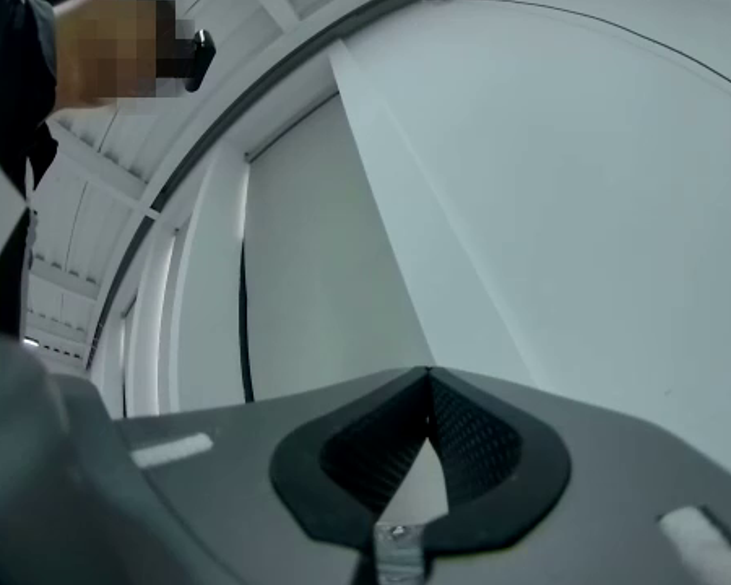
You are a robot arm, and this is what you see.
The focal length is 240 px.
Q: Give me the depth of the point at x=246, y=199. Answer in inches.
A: Roughly 47.3 inches.
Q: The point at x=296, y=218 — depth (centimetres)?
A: Roughly 92.5 centimetres.
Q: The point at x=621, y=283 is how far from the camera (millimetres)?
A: Roughly 178 millimetres.
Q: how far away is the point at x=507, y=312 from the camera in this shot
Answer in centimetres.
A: Roughly 25.2 centimetres.
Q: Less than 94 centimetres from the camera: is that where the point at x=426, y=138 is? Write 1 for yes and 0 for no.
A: 1
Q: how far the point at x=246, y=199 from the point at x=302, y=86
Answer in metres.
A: Roughly 0.655 metres.
